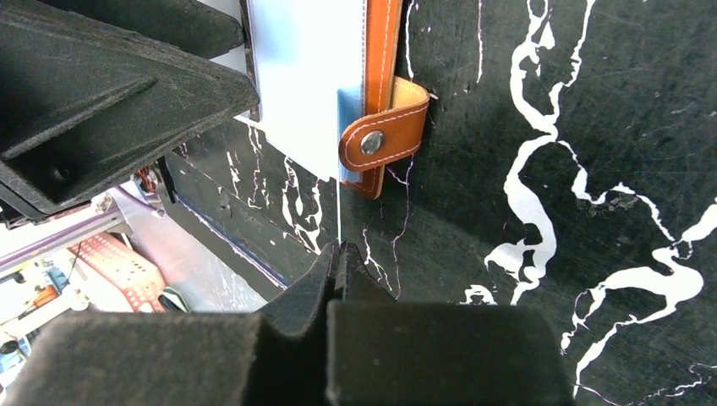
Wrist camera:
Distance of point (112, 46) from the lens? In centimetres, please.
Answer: Close to 11.1cm.
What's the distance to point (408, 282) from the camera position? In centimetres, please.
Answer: Around 20.4cm.
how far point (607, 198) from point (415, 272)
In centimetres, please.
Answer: About 10.2cm.
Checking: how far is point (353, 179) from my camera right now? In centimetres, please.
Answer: 17.3cm from the camera.
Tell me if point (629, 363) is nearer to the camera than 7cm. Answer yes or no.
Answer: no
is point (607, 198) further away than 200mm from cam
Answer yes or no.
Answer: no
